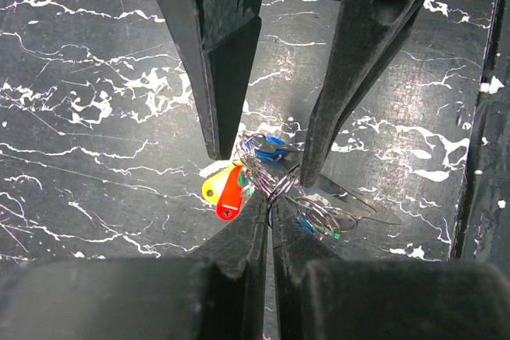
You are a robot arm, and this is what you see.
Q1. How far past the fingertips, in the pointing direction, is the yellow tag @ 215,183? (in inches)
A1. approx. 3.1 inches

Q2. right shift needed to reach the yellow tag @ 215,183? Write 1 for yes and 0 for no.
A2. 0

